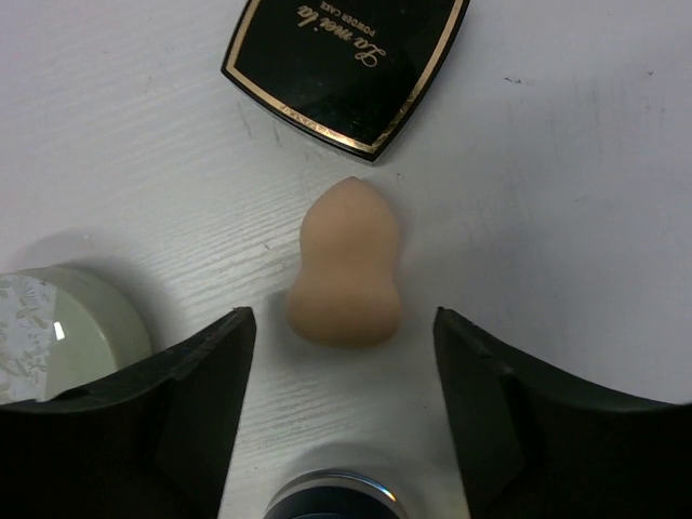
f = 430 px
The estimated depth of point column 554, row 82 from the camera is 6 inches.
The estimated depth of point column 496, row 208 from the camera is 6 inches.
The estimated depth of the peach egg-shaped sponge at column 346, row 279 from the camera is 5 inches.
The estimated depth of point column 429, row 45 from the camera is 5 inches.
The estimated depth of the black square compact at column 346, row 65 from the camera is 5 inches.
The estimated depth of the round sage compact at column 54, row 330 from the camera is 6 inches.
